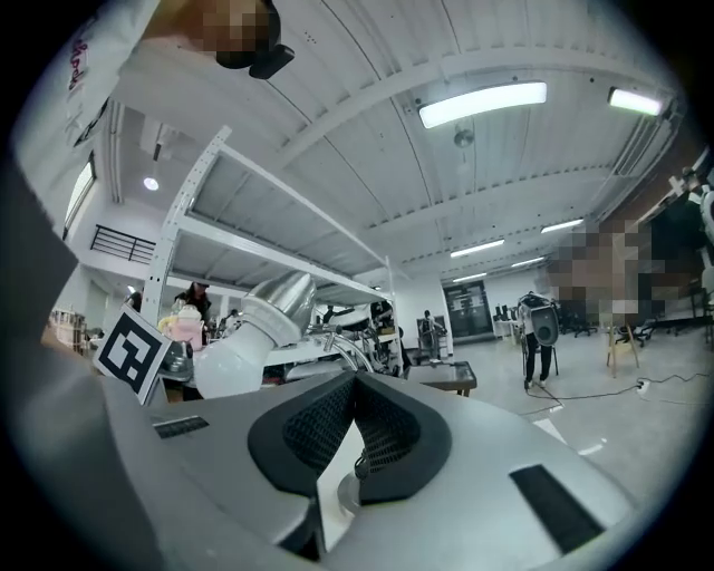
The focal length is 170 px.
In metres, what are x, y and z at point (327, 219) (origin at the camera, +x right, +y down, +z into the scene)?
(-0.201, -0.442, 1.086)

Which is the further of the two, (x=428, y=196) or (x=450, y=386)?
(x=428, y=196)

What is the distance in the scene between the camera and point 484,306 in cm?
423.3

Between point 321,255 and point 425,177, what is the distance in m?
1.67

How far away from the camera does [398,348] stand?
5.694 feet

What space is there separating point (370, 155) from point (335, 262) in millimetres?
1259

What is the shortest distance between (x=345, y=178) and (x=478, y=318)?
496.7 cm

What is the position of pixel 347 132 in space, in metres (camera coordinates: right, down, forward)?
(-0.093, -1.472, 1.296)

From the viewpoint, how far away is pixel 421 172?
180.0cm

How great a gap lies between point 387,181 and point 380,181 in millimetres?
87

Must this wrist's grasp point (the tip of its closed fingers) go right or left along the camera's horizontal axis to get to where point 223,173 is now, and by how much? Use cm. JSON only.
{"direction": "left", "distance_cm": 66.3}

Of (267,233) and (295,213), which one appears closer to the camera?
(295,213)

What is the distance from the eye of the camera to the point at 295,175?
1714 mm

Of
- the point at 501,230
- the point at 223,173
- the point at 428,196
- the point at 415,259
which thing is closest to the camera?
the point at 223,173

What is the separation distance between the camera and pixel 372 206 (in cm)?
241.1

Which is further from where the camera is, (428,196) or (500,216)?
(500,216)

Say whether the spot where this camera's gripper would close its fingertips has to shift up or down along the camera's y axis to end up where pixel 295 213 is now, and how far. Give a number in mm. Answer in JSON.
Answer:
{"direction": "up", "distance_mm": 516}

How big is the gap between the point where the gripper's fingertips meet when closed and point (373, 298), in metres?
1.57

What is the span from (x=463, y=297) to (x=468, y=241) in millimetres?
1818

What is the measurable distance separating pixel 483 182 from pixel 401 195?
1.25 metres

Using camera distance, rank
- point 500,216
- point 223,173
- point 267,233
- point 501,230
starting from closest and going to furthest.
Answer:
point 223,173, point 267,233, point 500,216, point 501,230

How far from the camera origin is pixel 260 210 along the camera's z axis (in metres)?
0.94

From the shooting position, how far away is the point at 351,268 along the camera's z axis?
2.02m

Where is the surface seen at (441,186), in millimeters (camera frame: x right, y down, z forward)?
(1172, -1365, 2016)

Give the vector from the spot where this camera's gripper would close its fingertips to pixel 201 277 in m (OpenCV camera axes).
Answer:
(-0.926, -0.097, 0.689)

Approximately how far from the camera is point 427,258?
421.2 cm

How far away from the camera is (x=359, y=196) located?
2.19 m
